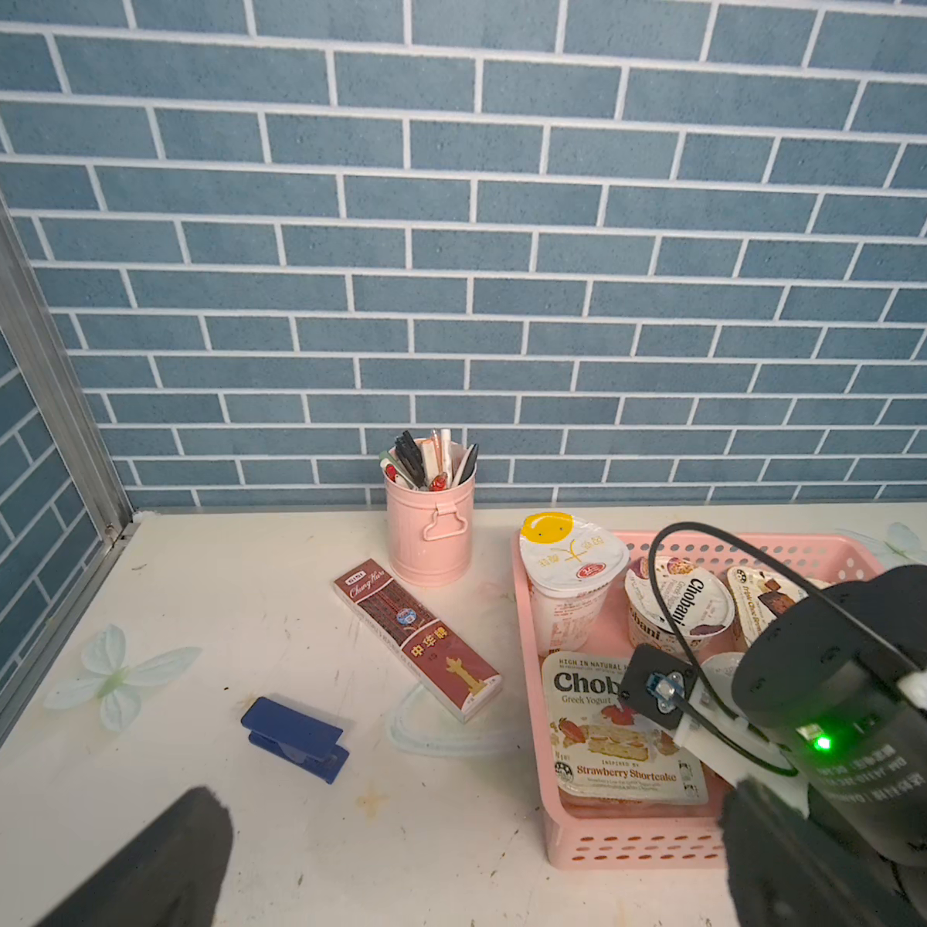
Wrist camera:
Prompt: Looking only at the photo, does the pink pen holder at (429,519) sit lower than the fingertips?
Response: No.

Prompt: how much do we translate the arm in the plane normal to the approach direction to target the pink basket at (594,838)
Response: 0.074m to the right / 0.225m down.

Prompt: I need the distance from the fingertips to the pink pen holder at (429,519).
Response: 0.410m.

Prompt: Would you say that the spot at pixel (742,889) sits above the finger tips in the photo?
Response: No.

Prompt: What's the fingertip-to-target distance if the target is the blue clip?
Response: 0.343m.

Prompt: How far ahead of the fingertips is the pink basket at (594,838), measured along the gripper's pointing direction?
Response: 0.130m.

